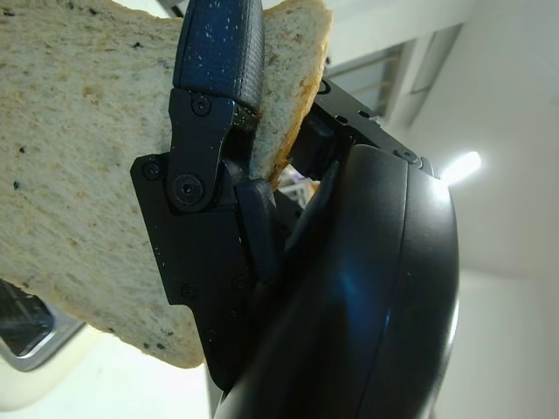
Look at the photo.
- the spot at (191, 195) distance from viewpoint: 3.0 in
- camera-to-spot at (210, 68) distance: 2.8 in
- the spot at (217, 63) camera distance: 2.8 in
